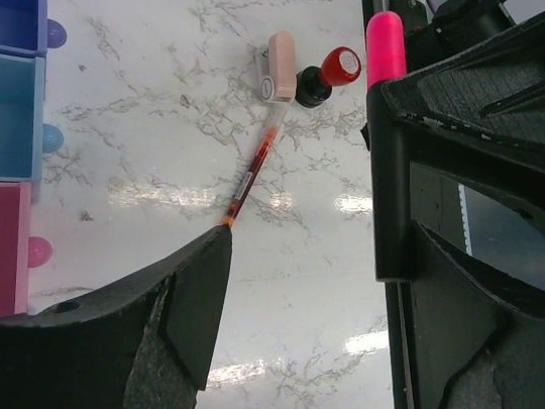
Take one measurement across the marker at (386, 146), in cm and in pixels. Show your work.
True size ≈ 1.3 cm
Opposite edges: (370, 147), (405, 146)
Size in pixels = √((405 − 370)² + (147 − 146)²) = 35 px
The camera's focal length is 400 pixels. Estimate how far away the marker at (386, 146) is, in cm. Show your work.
Depth = focal length × true size ÷ size in pixels = 400 × 1.3 ÷ 35 = 14.9 cm
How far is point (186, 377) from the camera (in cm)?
9.9
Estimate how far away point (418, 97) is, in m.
0.14
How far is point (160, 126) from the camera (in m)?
0.34
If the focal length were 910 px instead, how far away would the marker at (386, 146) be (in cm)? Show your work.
Depth = focal length × true size ÷ size in pixels = 910 × 1.3 ÷ 35 = 33.8 cm
